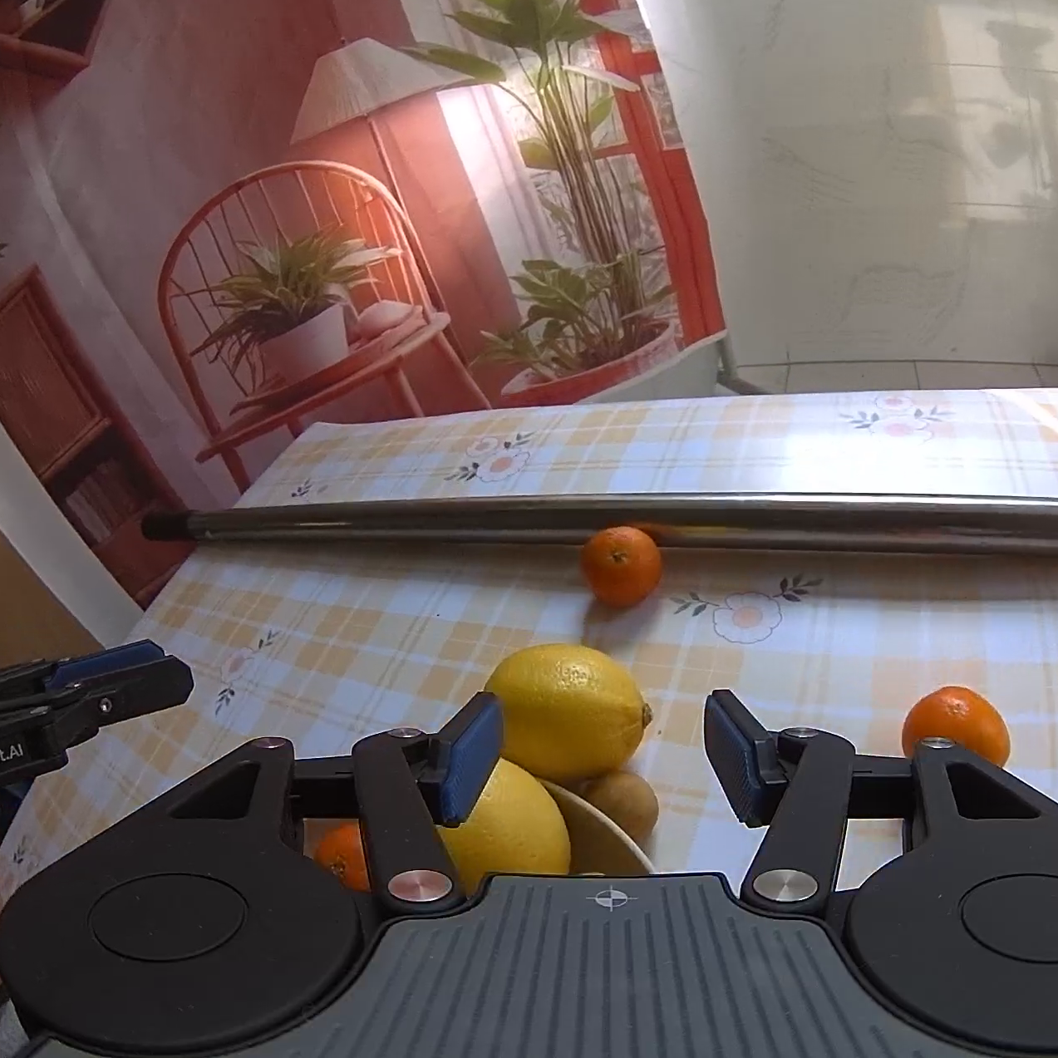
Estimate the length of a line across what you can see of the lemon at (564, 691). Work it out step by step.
True span ≈ 5.1 cm
Endpoints: (552, 644), (588, 777)
Span in pixels = sqrt((588 - 552)^2 + (777 - 644)^2) = 138 px
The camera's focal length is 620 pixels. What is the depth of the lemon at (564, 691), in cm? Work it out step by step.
Depth = focal length * true span / span in pixels = 620 * 5.1 / 138 = 22.9 cm
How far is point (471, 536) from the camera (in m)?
0.361
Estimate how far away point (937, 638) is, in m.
0.236
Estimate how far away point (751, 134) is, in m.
1.003
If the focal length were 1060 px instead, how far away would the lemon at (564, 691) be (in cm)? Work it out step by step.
Depth = focal length * true span / span in pixels = 1060 * 5.1 / 138 = 39.2 cm
